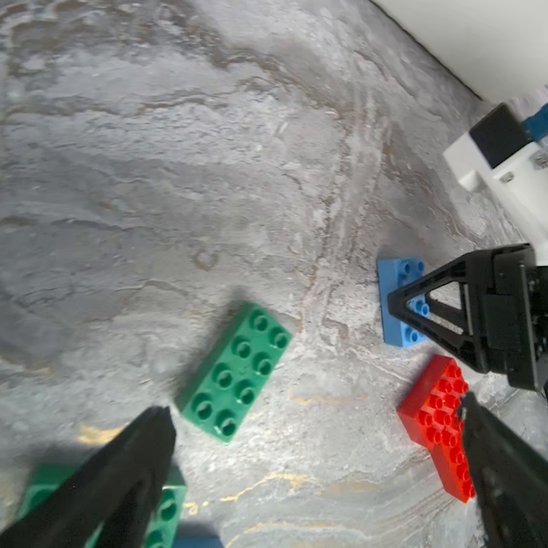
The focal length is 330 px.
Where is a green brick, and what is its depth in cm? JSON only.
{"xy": [236, 371], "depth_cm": 17.9}
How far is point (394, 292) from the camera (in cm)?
25.5
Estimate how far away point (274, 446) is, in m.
0.206
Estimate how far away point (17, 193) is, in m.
0.151
